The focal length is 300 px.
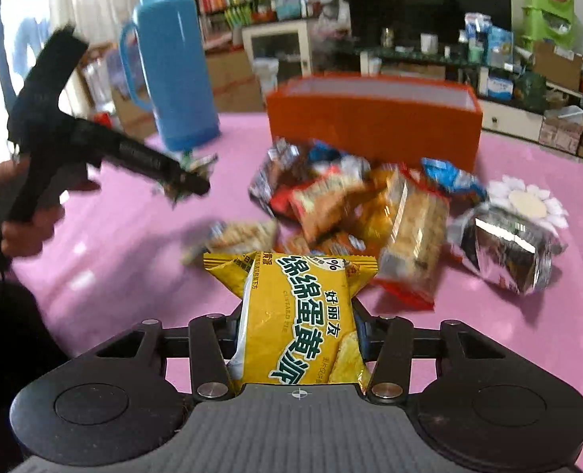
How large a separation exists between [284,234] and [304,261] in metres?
0.183

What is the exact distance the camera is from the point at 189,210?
384 millimetres

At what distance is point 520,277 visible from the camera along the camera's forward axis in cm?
17.7

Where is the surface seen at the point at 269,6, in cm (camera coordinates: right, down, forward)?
(-16.6, -152.9, 153.6)

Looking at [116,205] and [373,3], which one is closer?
[116,205]

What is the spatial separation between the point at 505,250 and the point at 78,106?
2.414 m

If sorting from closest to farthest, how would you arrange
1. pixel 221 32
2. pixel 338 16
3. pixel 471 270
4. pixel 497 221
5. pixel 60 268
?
pixel 497 221 < pixel 471 270 < pixel 60 268 < pixel 338 16 < pixel 221 32

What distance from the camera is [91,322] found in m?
0.247

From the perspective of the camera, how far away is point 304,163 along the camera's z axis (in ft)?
1.059

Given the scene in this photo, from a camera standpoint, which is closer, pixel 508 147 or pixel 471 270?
pixel 471 270

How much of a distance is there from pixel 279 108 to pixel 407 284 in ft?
0.971

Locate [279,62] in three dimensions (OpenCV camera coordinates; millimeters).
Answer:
(-91, -1150, 1721)

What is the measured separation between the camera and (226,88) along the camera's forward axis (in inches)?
59.27

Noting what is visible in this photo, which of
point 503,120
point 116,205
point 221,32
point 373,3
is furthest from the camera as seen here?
point 221,32

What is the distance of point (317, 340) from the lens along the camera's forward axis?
93 millimetres

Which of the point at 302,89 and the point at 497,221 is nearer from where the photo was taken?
the point at 497,221

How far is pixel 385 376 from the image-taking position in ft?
0.203

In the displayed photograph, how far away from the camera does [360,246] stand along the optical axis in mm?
249

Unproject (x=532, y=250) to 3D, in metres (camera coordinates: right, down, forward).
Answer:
(0.190, 0.011, 0.178)

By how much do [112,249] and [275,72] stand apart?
1743 mm

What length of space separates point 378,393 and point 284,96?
38.0 cm

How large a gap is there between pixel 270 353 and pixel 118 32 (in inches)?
103.17

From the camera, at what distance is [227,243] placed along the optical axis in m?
0.278
